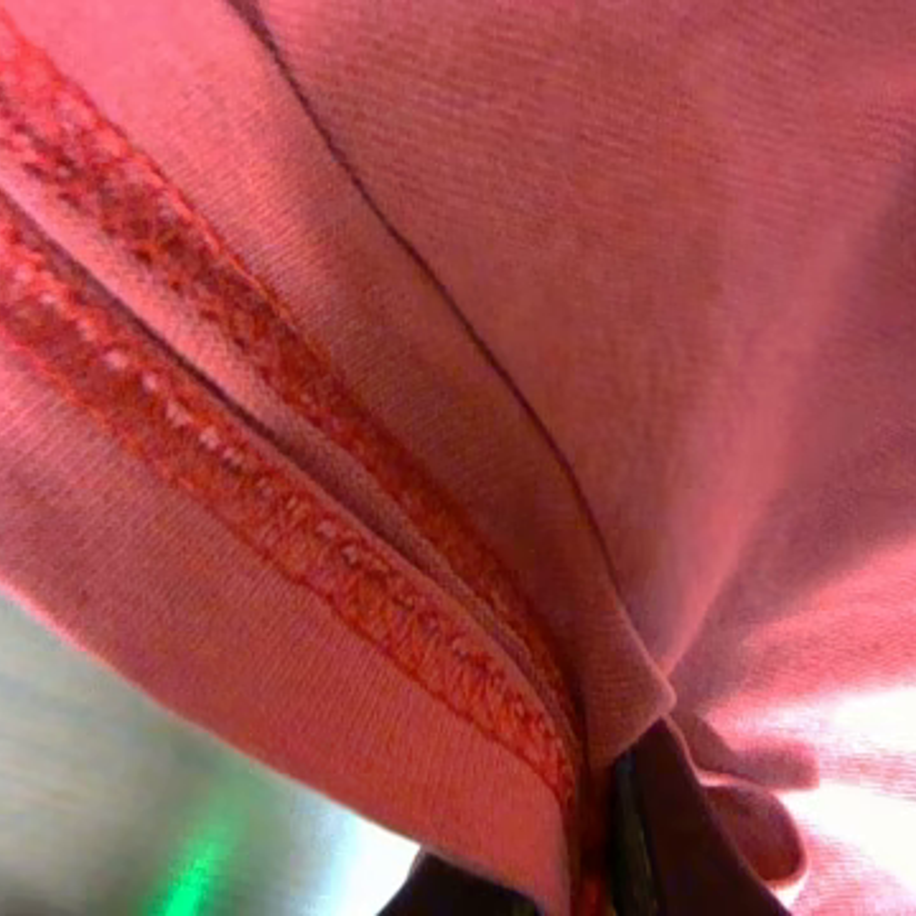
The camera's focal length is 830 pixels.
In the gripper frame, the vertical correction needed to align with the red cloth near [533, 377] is four centimetres up.
